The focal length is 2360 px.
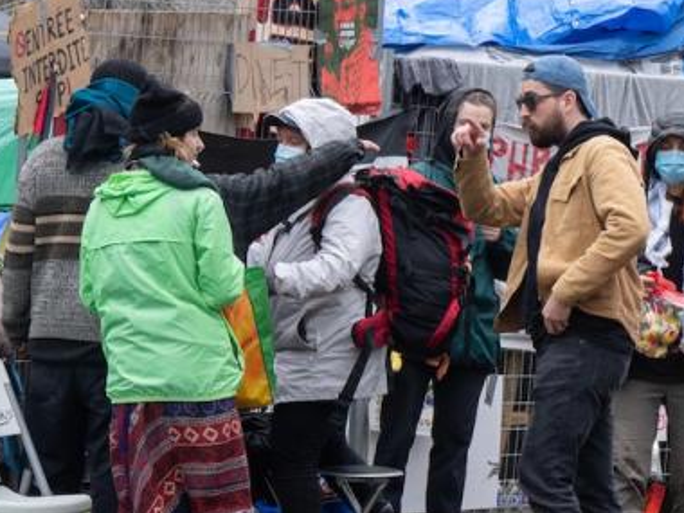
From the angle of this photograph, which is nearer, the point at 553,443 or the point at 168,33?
the point at 553,443

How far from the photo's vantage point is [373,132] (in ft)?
34.6

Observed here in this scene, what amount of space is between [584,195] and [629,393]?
137 cm

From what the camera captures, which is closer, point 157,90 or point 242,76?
point 157,90

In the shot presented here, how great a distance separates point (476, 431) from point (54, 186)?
124 inches

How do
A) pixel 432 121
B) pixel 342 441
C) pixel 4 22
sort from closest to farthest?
1. pixel 342 441
2. pixel 432 121
3. pixel 4 22

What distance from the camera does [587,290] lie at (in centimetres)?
777

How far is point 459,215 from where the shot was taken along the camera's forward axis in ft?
31.7

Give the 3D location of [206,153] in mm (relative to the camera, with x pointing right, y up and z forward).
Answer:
(-577, 438, 10095)

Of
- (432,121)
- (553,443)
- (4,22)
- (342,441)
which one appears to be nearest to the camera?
(553,443)

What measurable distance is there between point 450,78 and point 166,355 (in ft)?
13.3

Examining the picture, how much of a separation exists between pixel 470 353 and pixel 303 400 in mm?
1141

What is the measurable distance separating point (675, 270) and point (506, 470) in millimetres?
2487

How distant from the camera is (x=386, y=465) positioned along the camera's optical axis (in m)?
10.1

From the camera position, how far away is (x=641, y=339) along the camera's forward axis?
8848 mm

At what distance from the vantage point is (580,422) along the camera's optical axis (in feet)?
25.9

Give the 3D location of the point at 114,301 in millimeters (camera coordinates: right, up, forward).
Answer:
(-758, -149, 7964)

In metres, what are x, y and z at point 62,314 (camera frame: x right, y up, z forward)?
(-1.00, -0.20, 8.55)

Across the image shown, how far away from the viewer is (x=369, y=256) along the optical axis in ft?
30.6

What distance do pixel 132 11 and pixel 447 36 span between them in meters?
2.89

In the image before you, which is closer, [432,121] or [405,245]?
[405,245]

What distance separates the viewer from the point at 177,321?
790cm

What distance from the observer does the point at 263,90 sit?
1024 centimetres
